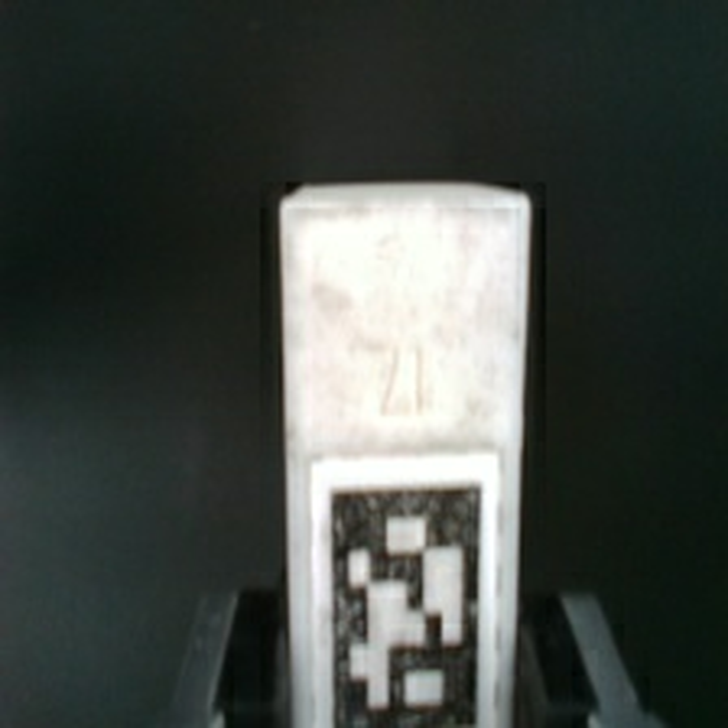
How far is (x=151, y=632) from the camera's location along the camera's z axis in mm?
106

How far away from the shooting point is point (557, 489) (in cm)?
11.6

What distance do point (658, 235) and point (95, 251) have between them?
0.349ft

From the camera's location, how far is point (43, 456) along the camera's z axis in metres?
0.093

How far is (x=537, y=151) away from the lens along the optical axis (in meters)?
0.096

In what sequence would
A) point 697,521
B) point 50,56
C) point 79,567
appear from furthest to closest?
point 697,521
point 79,567
point 50,56

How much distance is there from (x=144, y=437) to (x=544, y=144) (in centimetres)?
8.0

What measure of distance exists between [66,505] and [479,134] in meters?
0.085

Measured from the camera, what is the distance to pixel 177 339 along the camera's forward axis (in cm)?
9.2

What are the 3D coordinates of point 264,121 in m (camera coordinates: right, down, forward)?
(-0.017, -0.022, 0.086)

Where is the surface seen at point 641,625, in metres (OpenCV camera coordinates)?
(0.070, 0.039, 0.132)

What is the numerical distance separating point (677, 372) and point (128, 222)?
11.3 centimetres

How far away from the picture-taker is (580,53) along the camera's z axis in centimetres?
9.3

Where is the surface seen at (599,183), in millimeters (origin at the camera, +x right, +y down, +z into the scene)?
(45, -19, 100)

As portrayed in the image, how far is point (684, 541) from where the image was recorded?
0.419ft

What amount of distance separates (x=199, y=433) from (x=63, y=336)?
2.4 centimetres

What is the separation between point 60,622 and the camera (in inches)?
4.00

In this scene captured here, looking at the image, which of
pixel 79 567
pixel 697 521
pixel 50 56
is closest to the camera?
pixel 50 56

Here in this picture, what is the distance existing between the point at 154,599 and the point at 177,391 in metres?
0.027

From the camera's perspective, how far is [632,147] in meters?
0.099

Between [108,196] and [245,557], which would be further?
[245,557]

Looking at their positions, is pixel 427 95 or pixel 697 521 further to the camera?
pixel 697 521

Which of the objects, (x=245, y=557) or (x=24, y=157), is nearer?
(x=24, y=157)
